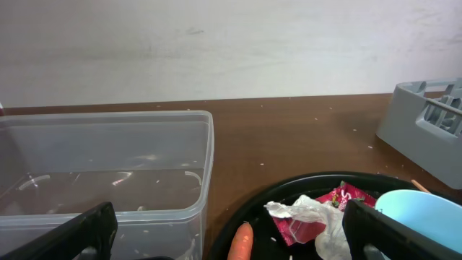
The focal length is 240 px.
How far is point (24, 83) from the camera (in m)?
0.566
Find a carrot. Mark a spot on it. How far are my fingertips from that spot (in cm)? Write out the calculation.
Where the fingertips would meet: at (229, 213), depth ≈ 9.5 cm
Carrot: at (242, 240), depth ≈ 24.5 cm
Ahead = object depth − fingertip depth = 24.5 − 9.5 = 15.0 cm
Right of the fingertips ≈ 1.3 cm
Down from the fingertips ≈ 8.2 cm
Straight-line distance = √(ahead² + right² + down²) = √(15.0² + 1.3² + 8.2²) = 17.1 cm
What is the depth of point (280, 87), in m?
0.615
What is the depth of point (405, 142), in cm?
40.1
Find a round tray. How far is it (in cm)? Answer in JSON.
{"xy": [313, 184], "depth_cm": 32.8}
